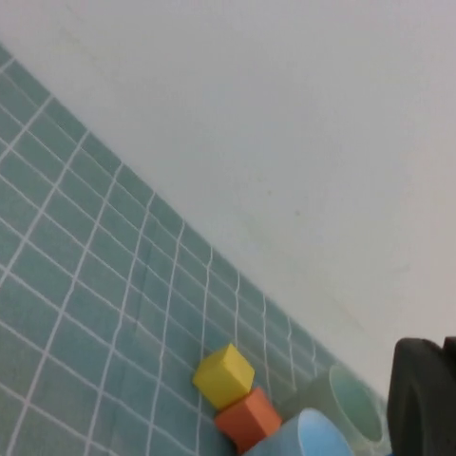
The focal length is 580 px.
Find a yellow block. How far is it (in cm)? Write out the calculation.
Location: (224, 374)
Edges: (204, 394), (245, 359)
Size in pixels = √((245 - 204)² + (394 - 359)²) = 54 px
Actual size ≈ 4.5 cm
Distance = focal length · actual size / size in pixels = 580 · 4.5 / 54 = 48.3 cm
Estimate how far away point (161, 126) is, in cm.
60.9
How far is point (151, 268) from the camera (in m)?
0.551
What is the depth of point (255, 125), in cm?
60.8
